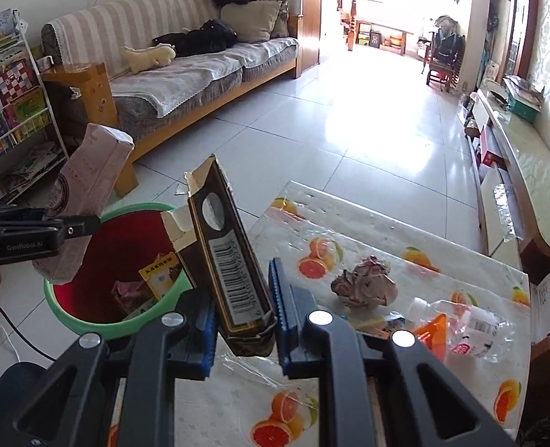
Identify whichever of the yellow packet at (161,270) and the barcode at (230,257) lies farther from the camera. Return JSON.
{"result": "yellow packet"}
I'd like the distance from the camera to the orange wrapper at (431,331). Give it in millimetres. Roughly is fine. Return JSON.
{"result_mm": 272}
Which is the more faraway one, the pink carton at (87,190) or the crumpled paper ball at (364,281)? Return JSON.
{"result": "crumpled paper ball"}
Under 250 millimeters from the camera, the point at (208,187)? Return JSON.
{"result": true}
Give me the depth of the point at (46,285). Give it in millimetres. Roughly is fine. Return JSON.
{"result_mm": 272}
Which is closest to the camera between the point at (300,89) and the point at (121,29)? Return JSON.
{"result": "point at (121,29)"}
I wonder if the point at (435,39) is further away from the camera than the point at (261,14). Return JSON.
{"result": true}
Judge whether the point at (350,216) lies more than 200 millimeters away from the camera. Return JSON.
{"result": true}
